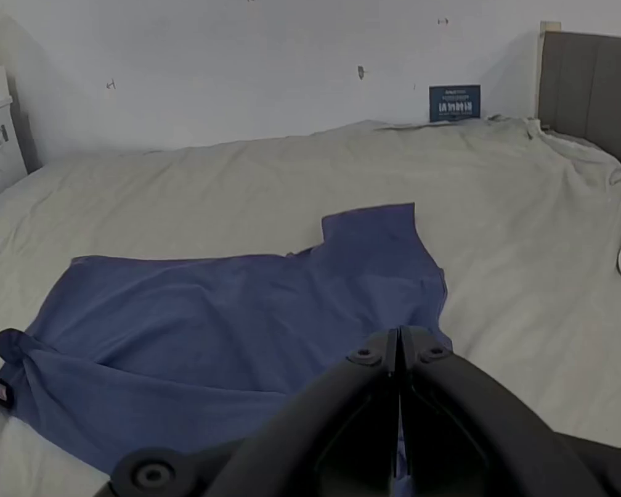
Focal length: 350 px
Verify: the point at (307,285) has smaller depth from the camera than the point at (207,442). No
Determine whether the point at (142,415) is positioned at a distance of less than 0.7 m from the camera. Yes
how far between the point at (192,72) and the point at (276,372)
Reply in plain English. The point at (192,72) and the point at (276,372) sit about 1.090 m from each other.
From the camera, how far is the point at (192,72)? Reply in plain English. The depth of the point at (192,72) is 1.090 m.
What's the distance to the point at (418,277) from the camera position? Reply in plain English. The estimated depth of the point at (418,277) from the camera is 0.422 m.
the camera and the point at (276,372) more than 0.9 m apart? No
